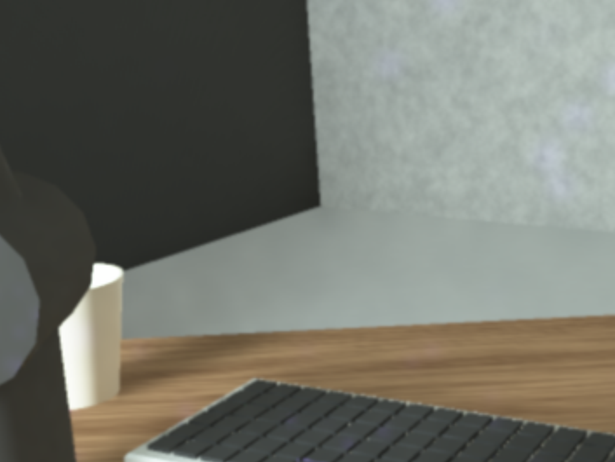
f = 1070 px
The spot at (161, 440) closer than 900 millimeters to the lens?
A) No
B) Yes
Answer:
B
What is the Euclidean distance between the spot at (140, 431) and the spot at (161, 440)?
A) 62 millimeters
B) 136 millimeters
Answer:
A
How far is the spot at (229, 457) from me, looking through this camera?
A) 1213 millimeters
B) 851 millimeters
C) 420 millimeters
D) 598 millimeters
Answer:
D
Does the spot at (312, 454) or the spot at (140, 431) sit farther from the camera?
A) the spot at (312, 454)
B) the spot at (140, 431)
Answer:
B
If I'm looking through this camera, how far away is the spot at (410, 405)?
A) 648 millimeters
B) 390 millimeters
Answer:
A
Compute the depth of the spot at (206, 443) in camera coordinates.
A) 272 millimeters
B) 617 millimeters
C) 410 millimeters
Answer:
B
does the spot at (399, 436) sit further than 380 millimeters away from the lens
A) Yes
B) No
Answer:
A
